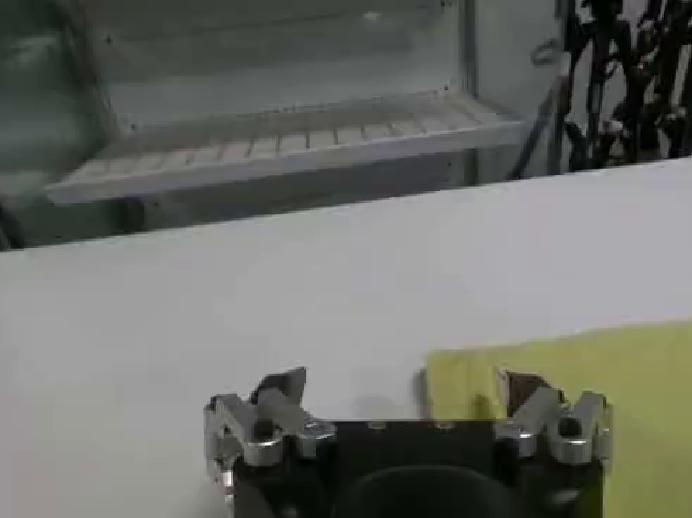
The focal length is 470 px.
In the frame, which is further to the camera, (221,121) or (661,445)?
(221,121)

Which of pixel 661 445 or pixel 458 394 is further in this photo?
pixel 458 394

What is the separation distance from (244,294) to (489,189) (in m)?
0.26

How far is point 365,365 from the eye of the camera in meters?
0.26

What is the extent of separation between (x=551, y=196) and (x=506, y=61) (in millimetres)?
627

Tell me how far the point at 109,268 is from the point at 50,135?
0.70 m

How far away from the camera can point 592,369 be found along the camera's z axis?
0.23 metres

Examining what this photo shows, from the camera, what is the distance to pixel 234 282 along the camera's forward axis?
0.35 metres

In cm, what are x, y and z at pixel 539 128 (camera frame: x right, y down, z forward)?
(35.4, -23.9, 83.3)

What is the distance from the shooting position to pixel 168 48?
1.10 metres

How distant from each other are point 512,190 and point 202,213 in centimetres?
95.5

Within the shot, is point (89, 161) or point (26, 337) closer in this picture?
point (26, 337)

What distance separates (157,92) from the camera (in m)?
1.13

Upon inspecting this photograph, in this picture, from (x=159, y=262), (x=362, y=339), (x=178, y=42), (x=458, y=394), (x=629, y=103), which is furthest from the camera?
(x=178, y=42)

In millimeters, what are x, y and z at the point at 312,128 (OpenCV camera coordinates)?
(-72, -283, 1019)

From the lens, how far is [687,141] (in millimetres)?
1037

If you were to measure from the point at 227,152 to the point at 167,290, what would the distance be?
0.62m

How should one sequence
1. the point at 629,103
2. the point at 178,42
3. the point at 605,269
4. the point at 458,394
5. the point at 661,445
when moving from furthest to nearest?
the point at 178,42
the point at 629,103
the point at 605,269
the point at 458,394
the point at 661,445

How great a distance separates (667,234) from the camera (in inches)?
13.32

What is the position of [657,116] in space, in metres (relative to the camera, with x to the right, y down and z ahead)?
(0.713, -0.328, 1.020)

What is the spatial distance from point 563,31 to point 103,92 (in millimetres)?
996

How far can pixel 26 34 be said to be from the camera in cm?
90.5

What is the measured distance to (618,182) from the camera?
1.433ft
